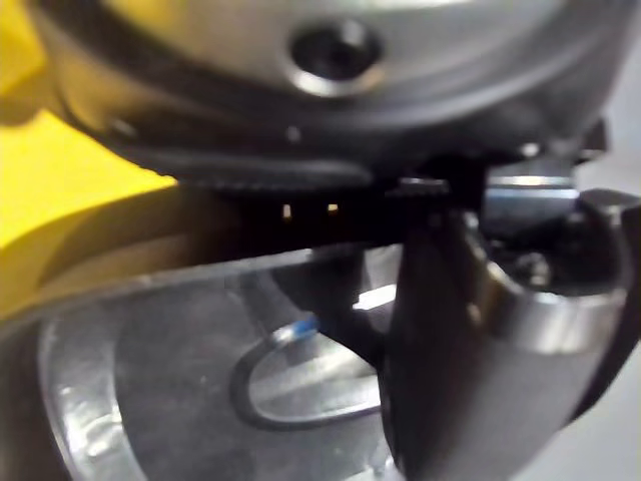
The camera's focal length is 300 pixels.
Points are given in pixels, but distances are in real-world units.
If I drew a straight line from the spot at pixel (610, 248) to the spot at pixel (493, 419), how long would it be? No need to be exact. ~29 millimetres.
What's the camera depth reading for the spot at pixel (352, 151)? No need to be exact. ~47 millimetres.
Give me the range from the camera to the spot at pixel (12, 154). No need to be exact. ~81 millimetres.
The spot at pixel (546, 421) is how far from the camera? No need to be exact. ~45 millimetres.
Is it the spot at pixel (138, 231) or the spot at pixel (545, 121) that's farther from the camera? The spot at pixel (138, 231).
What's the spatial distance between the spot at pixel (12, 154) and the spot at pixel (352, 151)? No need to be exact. ~99 millimetres.
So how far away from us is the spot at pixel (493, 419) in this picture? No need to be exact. ~46 millimetres.
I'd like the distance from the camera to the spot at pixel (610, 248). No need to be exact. ~39 millimetres.
